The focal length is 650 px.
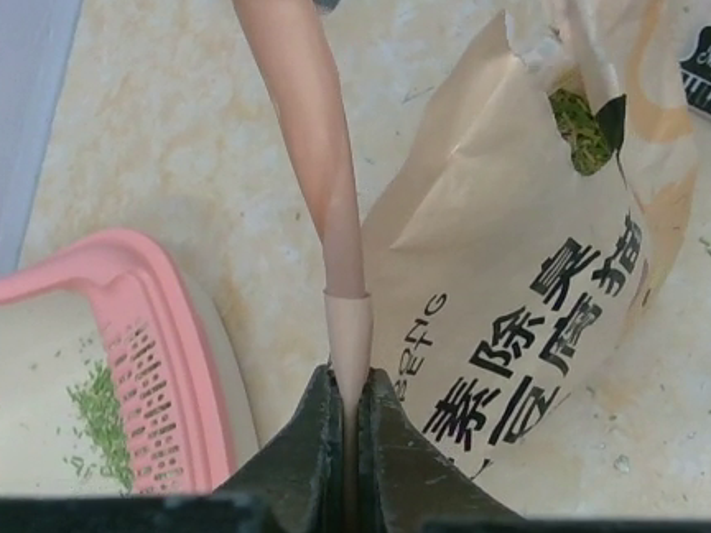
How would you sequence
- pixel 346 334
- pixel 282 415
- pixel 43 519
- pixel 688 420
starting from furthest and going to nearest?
pixel 282 415, pixel 688 420, pixel 346 334, pixel 43 519

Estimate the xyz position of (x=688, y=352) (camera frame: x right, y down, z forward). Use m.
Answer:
(0.183, 0.047, 0.349)

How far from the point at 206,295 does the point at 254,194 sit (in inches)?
3.37

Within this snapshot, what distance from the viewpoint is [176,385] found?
0.38m

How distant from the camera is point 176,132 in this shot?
1.792ft

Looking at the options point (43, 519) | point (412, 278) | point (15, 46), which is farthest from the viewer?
point (15, 46)

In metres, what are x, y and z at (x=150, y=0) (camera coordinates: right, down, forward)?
(-0.186, -0.241, 0.595)

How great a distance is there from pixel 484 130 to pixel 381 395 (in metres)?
0.06

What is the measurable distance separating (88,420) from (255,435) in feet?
0.53

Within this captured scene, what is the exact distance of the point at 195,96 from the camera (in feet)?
1.79

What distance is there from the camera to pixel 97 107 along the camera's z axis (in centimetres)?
59.5

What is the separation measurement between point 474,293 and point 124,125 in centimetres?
47.7

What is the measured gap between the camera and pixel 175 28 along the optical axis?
1.880 feet

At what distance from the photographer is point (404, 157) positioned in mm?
450

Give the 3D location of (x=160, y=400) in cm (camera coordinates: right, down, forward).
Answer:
(-11.7, 8.1, 38.1)

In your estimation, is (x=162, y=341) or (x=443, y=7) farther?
(x=443, y=7)

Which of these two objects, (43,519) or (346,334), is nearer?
(43,519)

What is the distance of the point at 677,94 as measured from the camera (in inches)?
9.85

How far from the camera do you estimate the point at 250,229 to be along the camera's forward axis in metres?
0.49

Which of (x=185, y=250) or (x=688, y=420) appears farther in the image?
(x=185, y=250)

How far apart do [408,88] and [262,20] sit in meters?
0.36

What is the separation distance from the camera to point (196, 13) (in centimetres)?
56.5

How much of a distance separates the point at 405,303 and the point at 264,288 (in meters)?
0.32
